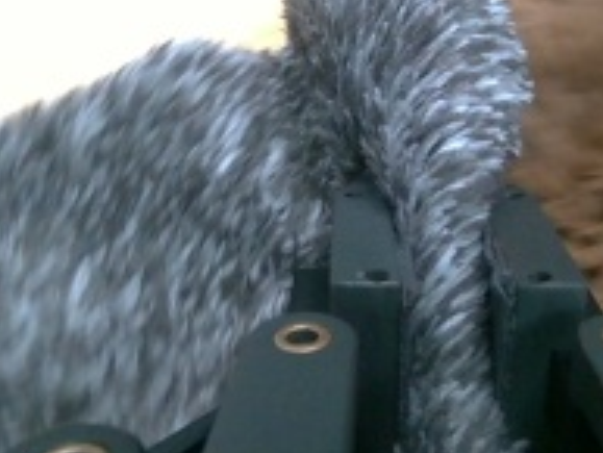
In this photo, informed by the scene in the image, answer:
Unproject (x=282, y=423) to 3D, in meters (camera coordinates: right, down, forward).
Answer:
(-0.002, 0.018, 0.064)

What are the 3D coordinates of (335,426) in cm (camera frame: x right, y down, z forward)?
(0.3, 1.9, 6.3)

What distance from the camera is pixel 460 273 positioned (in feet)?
0.305

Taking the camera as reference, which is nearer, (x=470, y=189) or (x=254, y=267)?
(x=470, y=189)

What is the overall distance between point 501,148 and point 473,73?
0.013 metres

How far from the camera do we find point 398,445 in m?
0.088

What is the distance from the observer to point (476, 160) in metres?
0.099

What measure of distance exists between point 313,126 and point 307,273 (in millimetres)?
41

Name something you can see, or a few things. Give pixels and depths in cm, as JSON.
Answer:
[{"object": "grey knit hat", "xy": [67, 282], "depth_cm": 12.2}]

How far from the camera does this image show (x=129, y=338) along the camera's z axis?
4.75 inches

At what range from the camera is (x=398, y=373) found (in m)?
0.086

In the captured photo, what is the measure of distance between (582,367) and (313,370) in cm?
2.9

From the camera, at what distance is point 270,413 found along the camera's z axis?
65 mm

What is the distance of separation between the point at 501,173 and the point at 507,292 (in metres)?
0.025

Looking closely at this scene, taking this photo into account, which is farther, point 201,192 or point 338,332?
point 201,192

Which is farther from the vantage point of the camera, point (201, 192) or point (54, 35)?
point (54, 35)

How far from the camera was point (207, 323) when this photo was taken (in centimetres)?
12.3

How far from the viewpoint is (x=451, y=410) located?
0.085 metres
